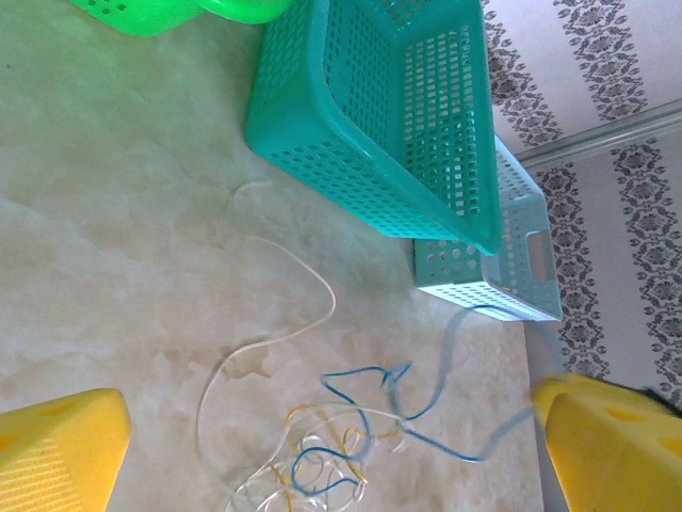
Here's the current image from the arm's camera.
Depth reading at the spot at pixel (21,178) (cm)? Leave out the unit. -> 19.9
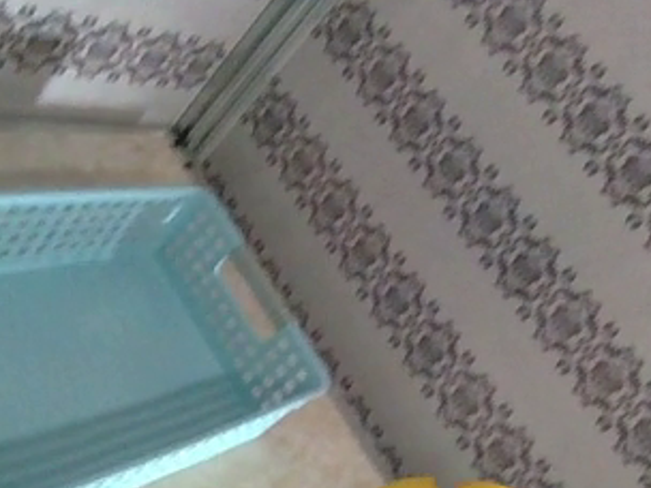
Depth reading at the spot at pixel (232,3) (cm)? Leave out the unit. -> 83.5
